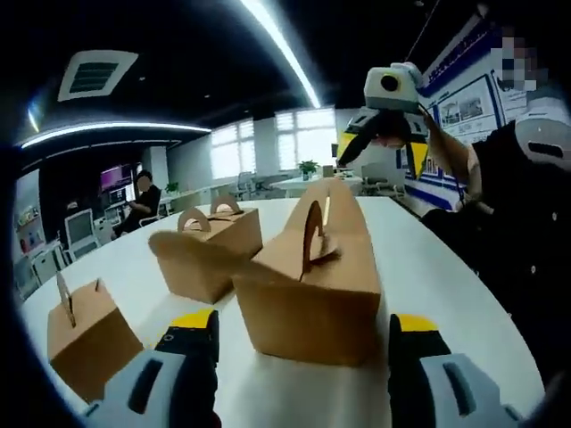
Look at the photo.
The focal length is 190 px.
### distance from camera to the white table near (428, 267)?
Approximately 241 millimetres.

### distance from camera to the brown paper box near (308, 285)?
Approximately 102 millimetres.

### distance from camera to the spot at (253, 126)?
Approximately 4372 millimetres.

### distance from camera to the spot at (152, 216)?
Approximately 1768 millimetres.

